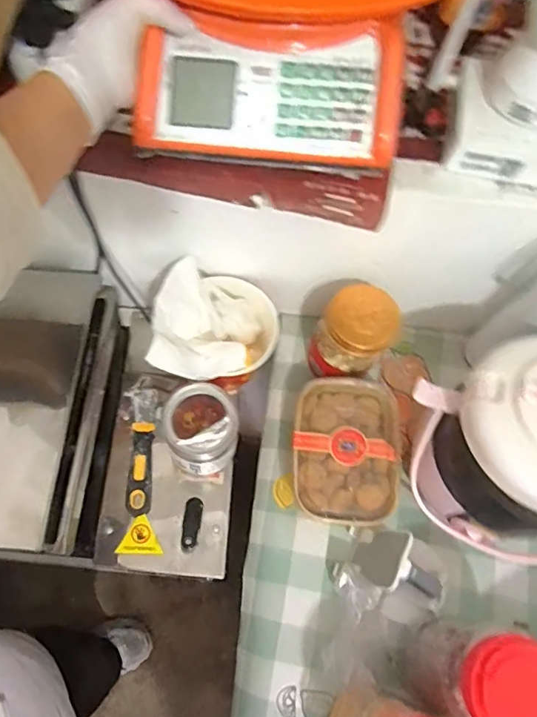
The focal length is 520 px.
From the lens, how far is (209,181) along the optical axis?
0.505 meters

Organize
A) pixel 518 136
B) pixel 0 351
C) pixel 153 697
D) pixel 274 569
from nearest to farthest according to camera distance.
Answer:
pixel 518 136 < pixel 274 569 < pixel 0 351 < pixel 153 697

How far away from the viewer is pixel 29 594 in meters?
1.018

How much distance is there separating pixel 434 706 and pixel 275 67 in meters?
0.608

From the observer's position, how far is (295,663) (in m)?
0.560

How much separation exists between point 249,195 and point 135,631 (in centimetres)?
101.2

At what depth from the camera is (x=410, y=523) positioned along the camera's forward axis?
63.5cm

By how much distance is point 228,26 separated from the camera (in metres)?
0.466

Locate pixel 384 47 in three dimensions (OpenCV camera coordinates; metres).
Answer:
(0.093, -0.262, 0.476)

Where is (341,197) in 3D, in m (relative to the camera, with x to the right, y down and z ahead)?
(0.064, -0.149, 0.515)

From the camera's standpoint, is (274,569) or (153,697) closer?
(274,569)

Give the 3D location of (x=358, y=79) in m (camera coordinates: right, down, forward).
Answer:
(0.075, -0.243, 0.489)

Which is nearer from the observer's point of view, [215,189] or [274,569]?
[215,189]

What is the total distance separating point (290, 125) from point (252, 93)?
1.70 inches

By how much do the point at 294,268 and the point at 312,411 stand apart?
7.35 inches

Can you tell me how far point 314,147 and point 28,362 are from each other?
1.671 feet

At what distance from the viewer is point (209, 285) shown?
24.54 inches

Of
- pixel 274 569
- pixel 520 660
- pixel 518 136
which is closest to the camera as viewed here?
pixel 520 660

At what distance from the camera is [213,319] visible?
2.117 feet

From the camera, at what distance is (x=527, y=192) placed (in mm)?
541

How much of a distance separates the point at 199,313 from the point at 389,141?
276 mm

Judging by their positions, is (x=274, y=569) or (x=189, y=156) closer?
(x=189, y=156)

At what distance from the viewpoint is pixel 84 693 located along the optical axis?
37.29 inches
